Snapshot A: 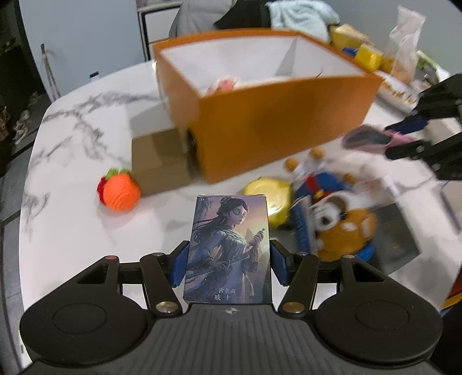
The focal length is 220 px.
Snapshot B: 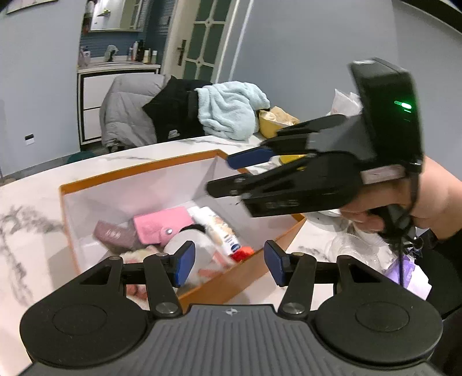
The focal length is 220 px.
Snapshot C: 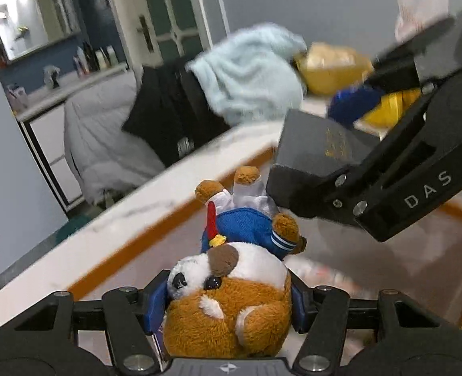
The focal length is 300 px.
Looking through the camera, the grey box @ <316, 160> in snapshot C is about 6.6 inches away.
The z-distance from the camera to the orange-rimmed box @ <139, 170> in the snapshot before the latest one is 12.4 inches.
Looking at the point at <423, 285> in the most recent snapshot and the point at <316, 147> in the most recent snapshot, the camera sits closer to the point at <316, 147> in the most recent snapshot.
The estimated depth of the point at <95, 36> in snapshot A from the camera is 43.4 inches.
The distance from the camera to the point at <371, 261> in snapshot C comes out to 10.2 inches.
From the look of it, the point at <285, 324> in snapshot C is 4.1 inches from the camera.
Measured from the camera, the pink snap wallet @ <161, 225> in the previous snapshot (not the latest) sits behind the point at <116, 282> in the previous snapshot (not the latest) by 11.1 inches.
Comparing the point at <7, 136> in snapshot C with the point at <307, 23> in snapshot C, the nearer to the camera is the point at <307, 23> in snapshot C.
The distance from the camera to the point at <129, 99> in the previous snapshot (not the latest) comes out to 31.7 inches.
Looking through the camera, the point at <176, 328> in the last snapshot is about 4.1 inches away.
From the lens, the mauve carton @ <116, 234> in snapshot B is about 9.3 inches away.
